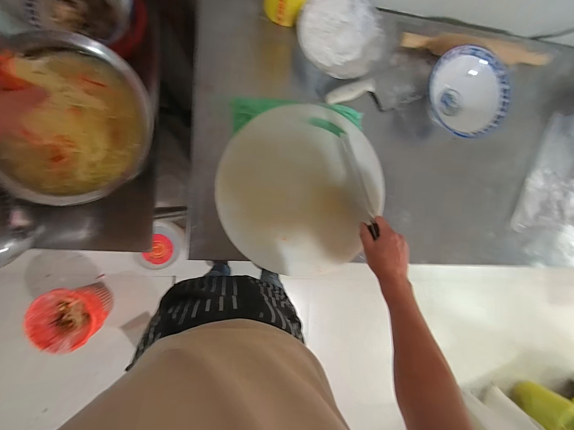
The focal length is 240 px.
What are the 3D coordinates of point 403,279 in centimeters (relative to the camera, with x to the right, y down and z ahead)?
(20.6, 11.4, 43.3)

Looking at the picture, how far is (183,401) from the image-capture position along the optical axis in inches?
9.48

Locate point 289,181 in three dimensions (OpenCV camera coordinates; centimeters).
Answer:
(0.6, -7.6, 55.3)

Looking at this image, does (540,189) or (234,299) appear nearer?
(234,299)

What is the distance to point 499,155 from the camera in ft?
2.193

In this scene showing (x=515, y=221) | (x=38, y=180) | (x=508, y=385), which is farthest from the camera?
(x=508, y=385)

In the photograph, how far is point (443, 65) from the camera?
52.5cm

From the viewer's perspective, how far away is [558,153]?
0.651 meters

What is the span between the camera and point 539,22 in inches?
24.56

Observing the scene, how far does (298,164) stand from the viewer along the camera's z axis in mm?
549

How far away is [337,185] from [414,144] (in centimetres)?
22.1

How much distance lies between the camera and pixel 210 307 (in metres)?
0.430

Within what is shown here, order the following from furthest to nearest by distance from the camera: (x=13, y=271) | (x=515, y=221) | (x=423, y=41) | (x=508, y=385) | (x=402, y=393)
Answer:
(x=508, y=385)
(x=13, y=271)
(x=515, y=221)
(x=423, y=41)
(x=402, y=393)

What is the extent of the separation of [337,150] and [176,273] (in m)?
1.099

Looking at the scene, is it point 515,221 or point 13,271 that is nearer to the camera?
point 515,221

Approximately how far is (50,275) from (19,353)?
0.446m

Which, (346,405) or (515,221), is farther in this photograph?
(515,221)

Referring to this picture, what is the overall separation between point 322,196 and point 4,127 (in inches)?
20.43

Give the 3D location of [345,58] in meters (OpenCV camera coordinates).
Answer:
(0.128, -0.347, 0.540)

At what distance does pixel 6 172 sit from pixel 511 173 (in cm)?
108.0

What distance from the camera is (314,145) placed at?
0.544m

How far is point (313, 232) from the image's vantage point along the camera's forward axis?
1.853 ft

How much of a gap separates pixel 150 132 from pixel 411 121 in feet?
1.866
